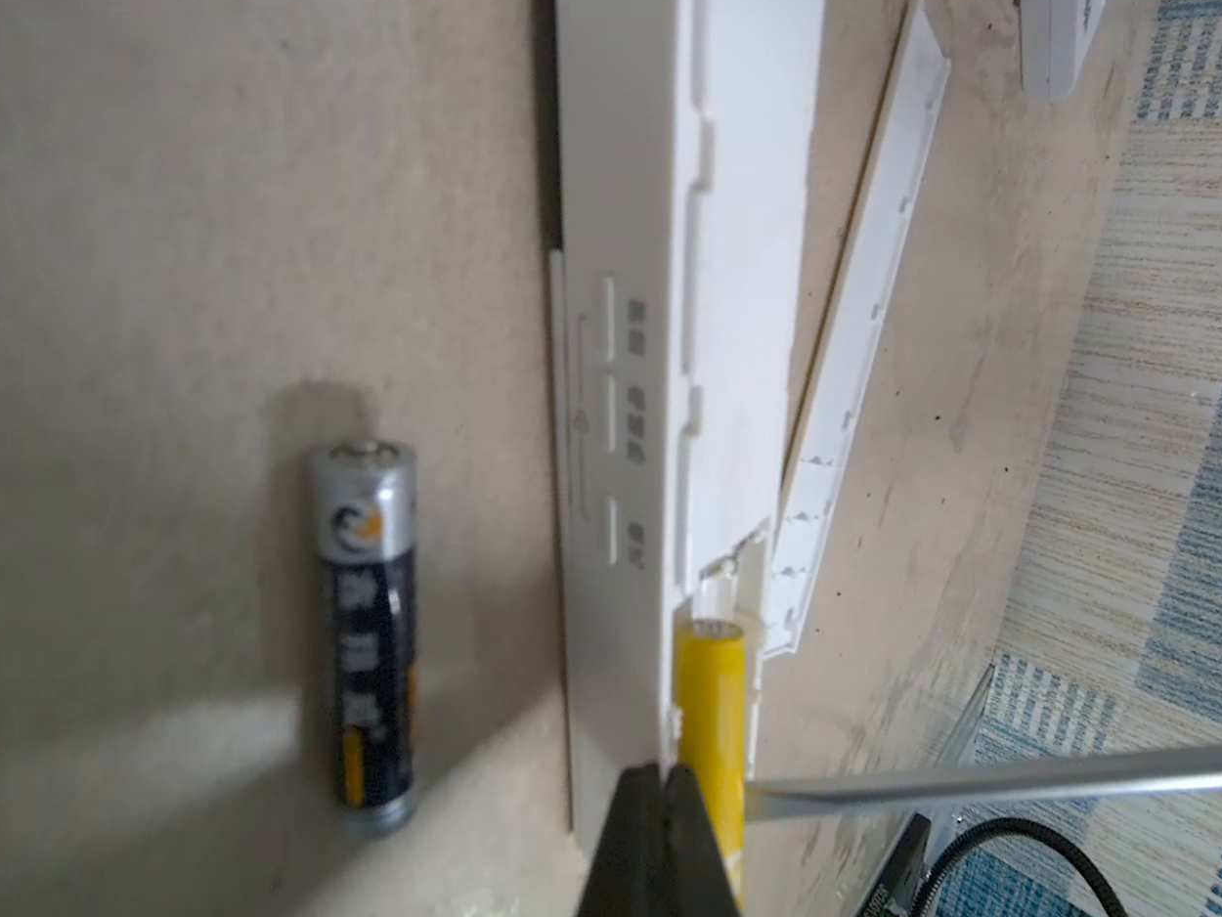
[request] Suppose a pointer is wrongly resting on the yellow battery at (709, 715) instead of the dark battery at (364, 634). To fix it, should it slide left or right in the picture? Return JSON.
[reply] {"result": "left"}
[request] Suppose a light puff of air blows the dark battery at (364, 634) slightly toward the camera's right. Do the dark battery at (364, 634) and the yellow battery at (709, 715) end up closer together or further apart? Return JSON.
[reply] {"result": "closer together"}
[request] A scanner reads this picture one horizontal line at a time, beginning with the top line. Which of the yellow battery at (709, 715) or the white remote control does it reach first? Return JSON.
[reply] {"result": "the white remote control"}
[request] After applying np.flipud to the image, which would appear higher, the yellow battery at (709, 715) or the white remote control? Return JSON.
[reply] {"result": "the yellow battery"}
